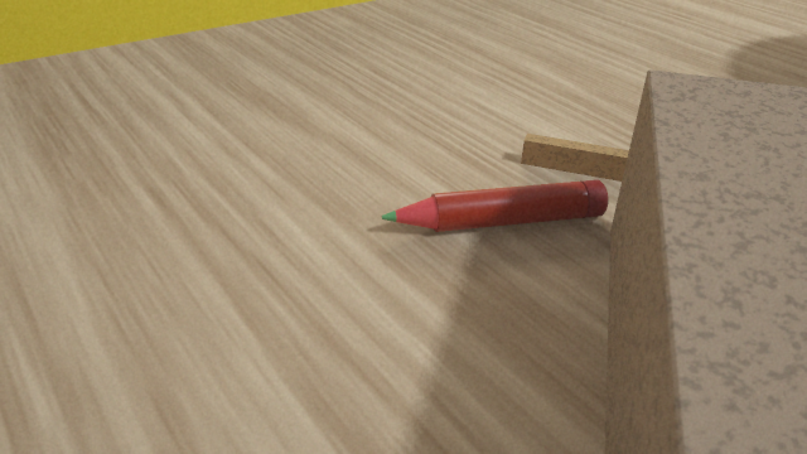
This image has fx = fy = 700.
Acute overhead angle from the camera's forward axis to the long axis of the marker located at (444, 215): 77 degrees
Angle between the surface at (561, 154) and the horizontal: 89 degrees
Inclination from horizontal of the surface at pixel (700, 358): 0 degrees
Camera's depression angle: 34 degrees
